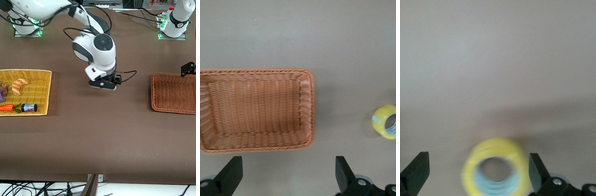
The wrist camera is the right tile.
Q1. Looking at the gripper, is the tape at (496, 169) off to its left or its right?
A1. Pretty sure it's right.

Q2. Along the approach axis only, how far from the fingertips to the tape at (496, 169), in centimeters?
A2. Roughly 15.9 cm.

